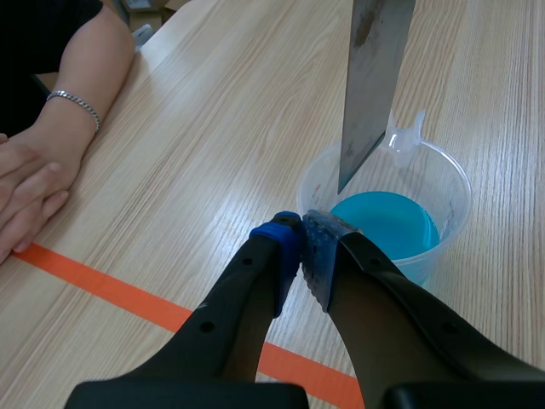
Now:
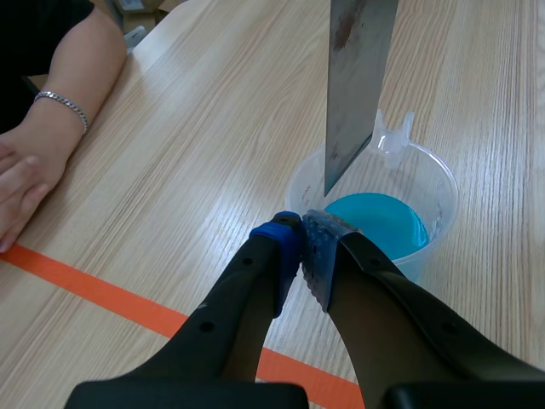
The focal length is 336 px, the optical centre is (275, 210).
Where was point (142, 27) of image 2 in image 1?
[149, 26]
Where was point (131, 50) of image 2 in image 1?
[139, 49]
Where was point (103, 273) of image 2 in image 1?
[112, 270]
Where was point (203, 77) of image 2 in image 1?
[211, 76]
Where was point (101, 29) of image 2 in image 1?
[110, 27]
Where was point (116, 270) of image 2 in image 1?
[125, 267]
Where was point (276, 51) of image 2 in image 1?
[284, 50]
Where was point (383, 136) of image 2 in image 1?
[394, 135]
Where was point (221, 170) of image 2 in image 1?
[230, 169]
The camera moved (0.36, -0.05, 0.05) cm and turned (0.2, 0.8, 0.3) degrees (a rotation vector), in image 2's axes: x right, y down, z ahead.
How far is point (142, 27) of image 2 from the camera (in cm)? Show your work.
In image 1: (149, 26)
Lens distortion: small
With the camera's turn undone = (149, 26) rotated by (-0.2, -0.8, -0.3) degrees = (143, 27)
Shift in x = 143 - 142 = 1 px, too small to triangulate
Estimated depth: about 195.0 cm
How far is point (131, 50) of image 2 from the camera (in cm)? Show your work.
In image 1: (139, 49)
Lens distortion: small
With the camera's turn undone = (139, 49) rotated by (-0.2, -0.8, -0.3) degrees = (133, 50)
Shift in x = 133 - 131 = 2 px, too small to triangulate
Estimated depth: about 54.8 cm
